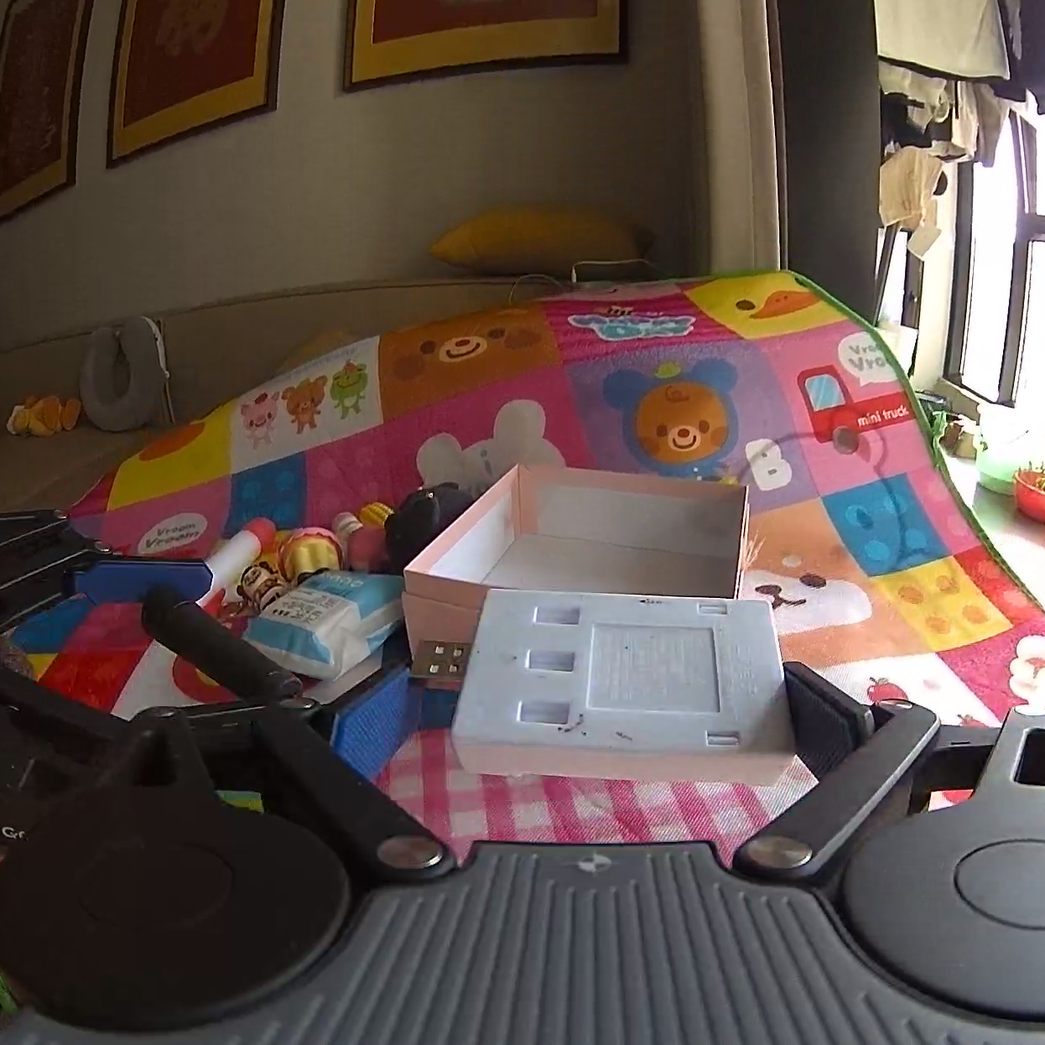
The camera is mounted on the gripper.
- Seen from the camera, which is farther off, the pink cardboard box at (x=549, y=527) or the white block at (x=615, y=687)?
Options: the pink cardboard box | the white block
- the pink cardboard box
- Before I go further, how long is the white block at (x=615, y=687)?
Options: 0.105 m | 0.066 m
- 0.066 m
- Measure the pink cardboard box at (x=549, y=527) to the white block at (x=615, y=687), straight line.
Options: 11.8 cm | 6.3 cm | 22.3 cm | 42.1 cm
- 42.1 cm
